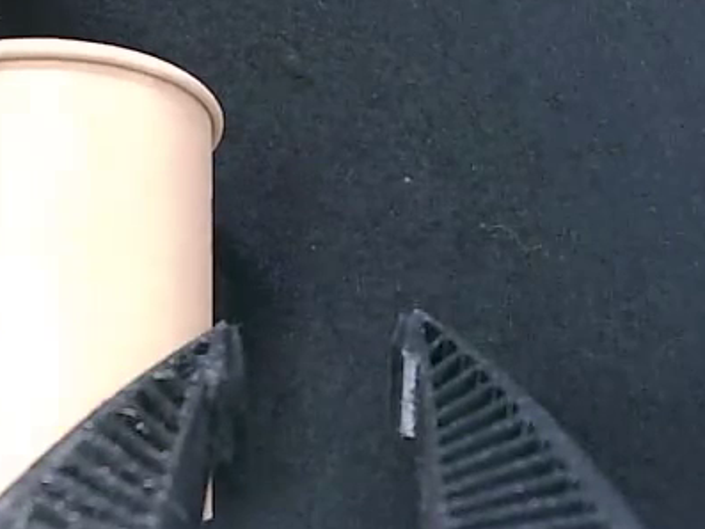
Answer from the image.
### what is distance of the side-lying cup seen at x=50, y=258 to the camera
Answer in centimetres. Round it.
14 centimetres

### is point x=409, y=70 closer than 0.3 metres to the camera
Yep

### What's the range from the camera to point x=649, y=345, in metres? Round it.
0.22 metres

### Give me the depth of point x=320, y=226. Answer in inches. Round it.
8 inches

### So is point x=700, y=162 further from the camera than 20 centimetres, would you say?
Yep

